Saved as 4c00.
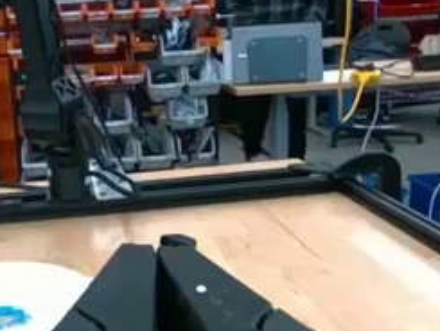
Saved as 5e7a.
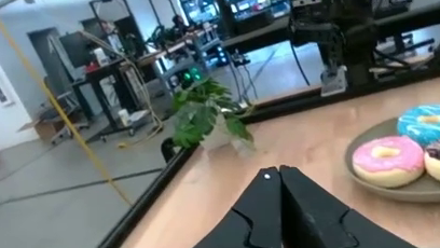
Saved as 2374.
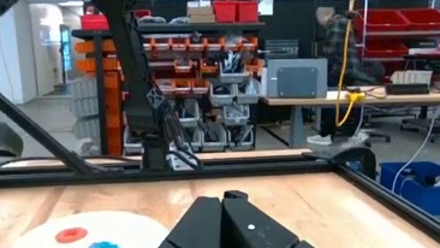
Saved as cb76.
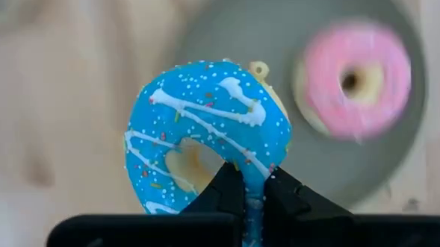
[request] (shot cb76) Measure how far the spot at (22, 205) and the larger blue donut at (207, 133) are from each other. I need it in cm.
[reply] 22.7
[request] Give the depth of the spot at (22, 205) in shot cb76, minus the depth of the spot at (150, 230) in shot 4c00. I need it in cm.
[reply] -48.8
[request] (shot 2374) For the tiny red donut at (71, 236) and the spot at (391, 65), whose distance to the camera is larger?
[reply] spot at (391, 65)
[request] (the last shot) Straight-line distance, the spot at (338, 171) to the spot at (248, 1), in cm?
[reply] 16.0
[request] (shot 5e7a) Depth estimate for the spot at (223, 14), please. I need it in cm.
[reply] 119.5
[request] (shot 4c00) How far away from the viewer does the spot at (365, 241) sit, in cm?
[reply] 68.1
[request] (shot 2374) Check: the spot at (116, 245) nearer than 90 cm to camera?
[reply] Yes.
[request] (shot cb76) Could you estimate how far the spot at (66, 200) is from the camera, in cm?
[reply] 22.0
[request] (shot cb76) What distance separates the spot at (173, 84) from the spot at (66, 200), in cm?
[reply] 19.4
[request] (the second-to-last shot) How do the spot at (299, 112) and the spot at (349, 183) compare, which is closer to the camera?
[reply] spot at (349, 183)
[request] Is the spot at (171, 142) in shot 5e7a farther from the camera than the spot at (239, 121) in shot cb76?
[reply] Yes.
